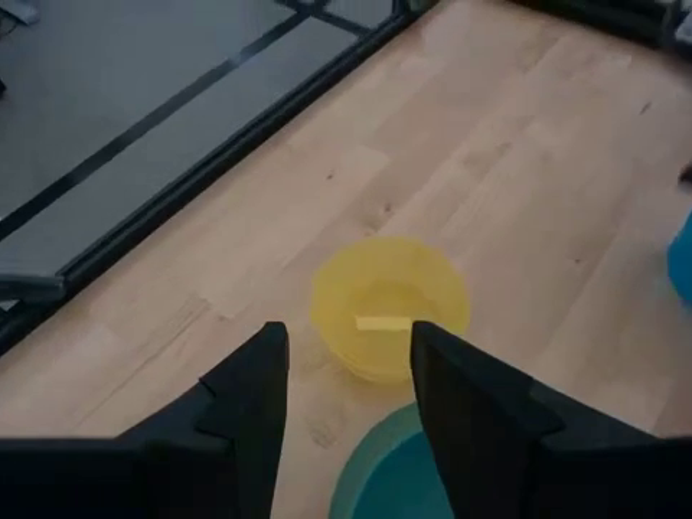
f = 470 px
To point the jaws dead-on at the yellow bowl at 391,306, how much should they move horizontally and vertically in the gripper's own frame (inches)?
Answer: Right 2.2 in / down 4.6 in.
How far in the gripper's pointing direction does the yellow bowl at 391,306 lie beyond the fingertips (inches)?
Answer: 10.5 in.
